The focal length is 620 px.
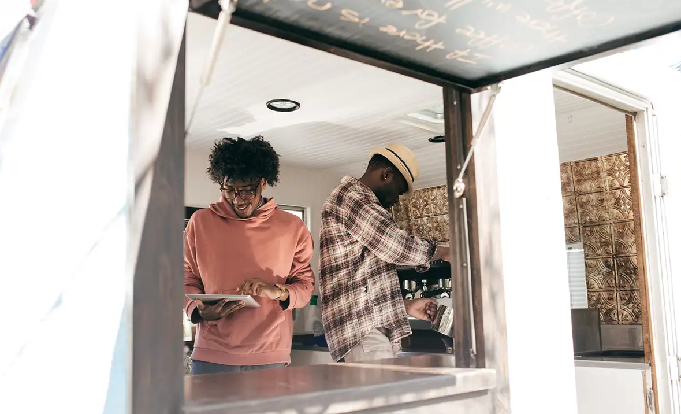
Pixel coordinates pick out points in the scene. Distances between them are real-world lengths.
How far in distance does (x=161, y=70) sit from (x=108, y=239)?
0.21m

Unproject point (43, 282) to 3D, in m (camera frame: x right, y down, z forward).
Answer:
(-0.39, 0.10, 0.82)

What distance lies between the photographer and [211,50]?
0.75 m

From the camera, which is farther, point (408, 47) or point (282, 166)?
point (282, 166)

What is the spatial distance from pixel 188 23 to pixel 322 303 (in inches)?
53.7

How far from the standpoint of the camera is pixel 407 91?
3.39 meters

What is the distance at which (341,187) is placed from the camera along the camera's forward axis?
188 cm

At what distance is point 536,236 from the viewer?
155cm

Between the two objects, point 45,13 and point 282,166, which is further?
point 282,166

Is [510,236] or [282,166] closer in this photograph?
[510,236]

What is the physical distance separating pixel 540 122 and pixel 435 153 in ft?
9.49

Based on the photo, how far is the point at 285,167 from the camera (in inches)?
201

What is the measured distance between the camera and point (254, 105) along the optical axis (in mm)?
3571

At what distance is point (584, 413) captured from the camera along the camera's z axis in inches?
123

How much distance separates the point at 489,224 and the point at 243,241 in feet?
2.49

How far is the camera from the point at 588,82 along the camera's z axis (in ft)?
7.36

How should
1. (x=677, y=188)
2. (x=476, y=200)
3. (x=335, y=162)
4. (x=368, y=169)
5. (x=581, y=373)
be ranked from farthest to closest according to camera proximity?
(x=335, y=162) → (x=581, y=373) → (x=677, y=188) → (x=368, y=169) → (x=476, y=200)

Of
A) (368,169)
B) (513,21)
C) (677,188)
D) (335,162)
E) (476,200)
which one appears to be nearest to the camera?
(513,21)

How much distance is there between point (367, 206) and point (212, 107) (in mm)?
2032

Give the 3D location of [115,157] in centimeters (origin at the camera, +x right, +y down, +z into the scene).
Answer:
(-28, -6, 78)

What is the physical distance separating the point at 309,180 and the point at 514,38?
4366 millimetres

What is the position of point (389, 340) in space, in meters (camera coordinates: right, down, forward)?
(0.14, 0.39, 1.83)

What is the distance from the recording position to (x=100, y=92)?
0.82 m
